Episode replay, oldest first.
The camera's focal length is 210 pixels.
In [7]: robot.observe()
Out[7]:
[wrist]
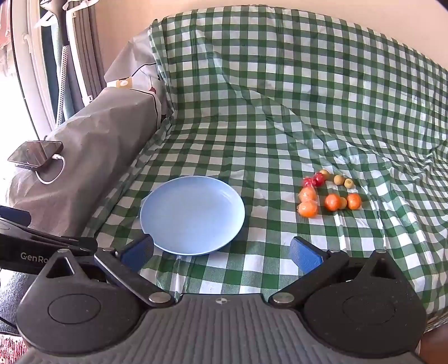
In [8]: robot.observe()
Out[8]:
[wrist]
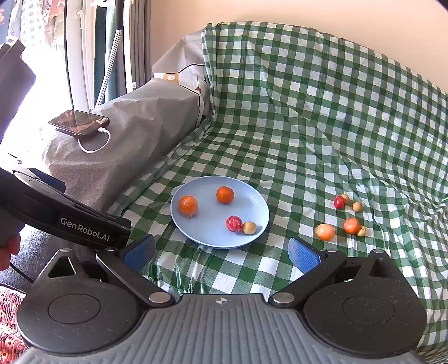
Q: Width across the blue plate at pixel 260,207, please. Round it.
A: 8 in
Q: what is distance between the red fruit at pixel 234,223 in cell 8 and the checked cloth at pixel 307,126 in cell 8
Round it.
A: 18 in
